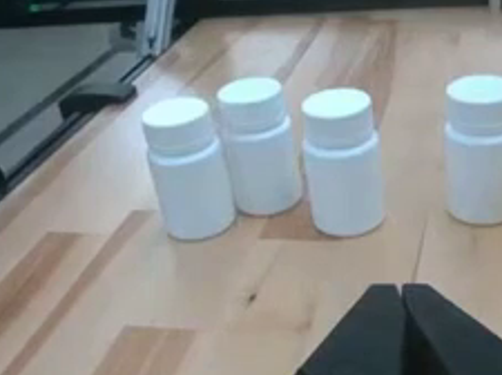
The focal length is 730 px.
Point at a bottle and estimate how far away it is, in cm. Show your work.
Pixel: (485, 97)
Opposite edges: (484, 77), (484, 224)
Size in the image = 224 − 77 = 147 px
Physical size ≈ 7.7 cm
Distance = focal length × physical size ÷ size in the image = 730 × 7.7 ÷ 147 = 38.2 cm
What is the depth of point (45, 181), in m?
0.483
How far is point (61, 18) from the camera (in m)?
0.814
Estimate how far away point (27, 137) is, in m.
0.573
